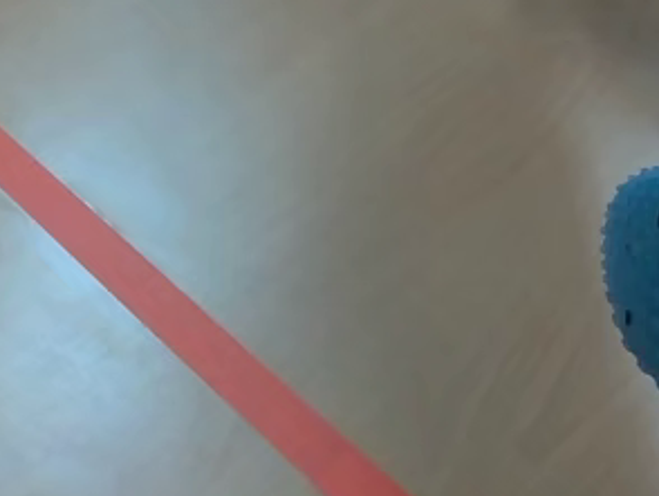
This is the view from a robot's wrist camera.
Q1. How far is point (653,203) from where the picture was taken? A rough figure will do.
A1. Maybe 11 centimeters.

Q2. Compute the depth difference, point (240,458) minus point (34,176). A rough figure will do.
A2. Just about -5 centimeters.

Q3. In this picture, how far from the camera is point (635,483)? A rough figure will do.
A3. Its depth is about 32 centimeters.

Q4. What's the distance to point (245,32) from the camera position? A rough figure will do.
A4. 41 centimeters, roughly.

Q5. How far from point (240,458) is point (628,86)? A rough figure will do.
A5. 26 centimeters

